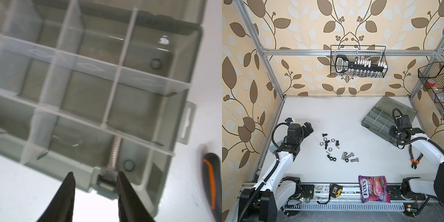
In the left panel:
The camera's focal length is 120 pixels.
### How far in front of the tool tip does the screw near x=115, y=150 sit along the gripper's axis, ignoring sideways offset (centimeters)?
Looks like 5.8 cm.

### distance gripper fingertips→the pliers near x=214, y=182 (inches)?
Distance is 5.8 in.

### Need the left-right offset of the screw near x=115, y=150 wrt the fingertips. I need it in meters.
Maybe 0.027 m to the right.

